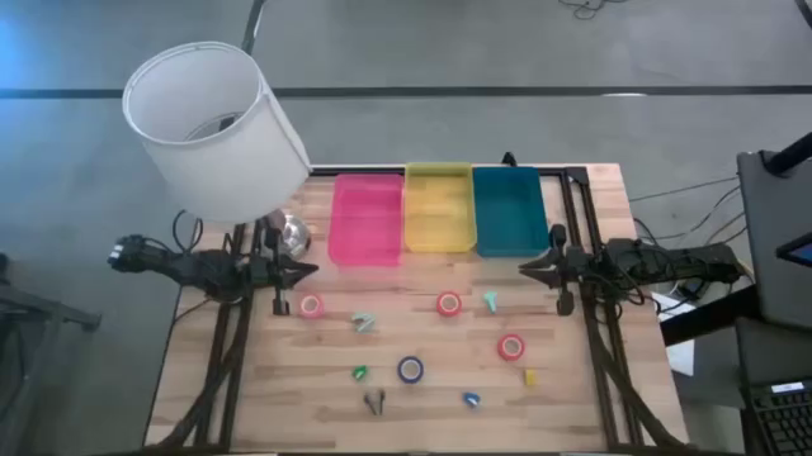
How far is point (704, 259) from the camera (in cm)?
83.1
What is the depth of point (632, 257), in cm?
74.3
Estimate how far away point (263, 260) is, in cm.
80.8
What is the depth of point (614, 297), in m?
0.902
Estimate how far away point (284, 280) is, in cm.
86.0
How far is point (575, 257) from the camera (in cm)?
78.1
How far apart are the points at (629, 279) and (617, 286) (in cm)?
3.3
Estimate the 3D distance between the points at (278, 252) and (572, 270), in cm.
61.4
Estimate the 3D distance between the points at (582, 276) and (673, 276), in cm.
29.3
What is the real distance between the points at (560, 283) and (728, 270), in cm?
37.8
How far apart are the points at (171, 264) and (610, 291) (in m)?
0.959
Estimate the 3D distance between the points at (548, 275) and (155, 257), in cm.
83.3
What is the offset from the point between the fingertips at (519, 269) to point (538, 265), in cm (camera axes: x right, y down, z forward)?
3.9, -0.9, -0.6
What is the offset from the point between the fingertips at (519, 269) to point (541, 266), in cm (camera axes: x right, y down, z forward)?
4.8, -0.5, 0.4
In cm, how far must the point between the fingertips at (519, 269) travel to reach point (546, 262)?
5.6
